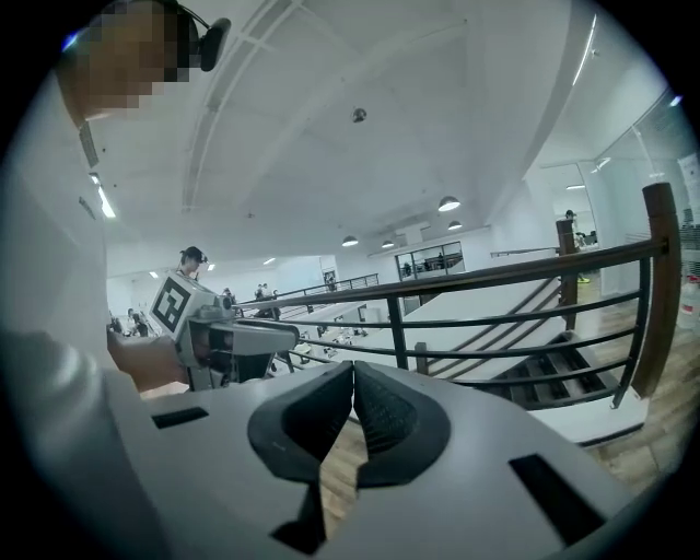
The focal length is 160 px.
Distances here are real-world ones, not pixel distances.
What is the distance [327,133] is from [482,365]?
414.1 cm

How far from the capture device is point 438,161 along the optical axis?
2.889 metres

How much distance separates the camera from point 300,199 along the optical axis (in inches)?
142.43

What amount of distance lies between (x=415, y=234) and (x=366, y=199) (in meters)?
2.544

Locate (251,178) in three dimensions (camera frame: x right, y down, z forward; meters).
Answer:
(-1.961, -1.984, 2.585)

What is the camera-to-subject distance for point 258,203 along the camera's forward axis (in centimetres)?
332.2

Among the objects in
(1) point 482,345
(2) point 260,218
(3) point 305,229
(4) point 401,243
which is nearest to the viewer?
(1) point 482,345

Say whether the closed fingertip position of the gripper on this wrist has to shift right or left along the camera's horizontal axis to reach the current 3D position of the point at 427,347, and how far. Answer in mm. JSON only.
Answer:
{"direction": "right", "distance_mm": 1109}

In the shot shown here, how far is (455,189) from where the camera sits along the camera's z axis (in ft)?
12.544

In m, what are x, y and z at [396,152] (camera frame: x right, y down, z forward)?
(0.855, -2.541, 2.709)

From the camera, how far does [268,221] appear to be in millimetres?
3846

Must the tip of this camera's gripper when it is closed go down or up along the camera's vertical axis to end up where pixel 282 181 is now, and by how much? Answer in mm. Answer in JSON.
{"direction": "up", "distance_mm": 2126}

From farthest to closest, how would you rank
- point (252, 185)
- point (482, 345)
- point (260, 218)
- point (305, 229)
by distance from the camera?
point (305, 229), point (260, 218), point (252, 185), point (482, 345)

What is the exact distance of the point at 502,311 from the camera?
158.0cm

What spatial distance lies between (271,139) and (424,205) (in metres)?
4.367

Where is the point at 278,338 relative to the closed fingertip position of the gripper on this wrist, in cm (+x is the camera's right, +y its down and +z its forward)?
(-8.3, 1.6, 7.8)

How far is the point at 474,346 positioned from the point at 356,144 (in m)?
3.686

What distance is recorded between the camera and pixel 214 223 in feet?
10.273

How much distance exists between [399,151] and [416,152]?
35.2 cm

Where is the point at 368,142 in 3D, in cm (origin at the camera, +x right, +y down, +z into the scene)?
(27.2, -251.0, 246.0)

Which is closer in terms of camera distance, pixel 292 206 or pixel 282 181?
pixel 282 181

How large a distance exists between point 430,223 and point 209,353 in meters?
6.459

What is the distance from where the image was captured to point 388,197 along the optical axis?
4.131 m

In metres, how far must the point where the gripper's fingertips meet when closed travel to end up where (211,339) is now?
0.175

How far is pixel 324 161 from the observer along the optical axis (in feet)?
8.965

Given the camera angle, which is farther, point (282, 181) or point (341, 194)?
point (341, 194)

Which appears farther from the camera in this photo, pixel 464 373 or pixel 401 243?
pixel 401 243
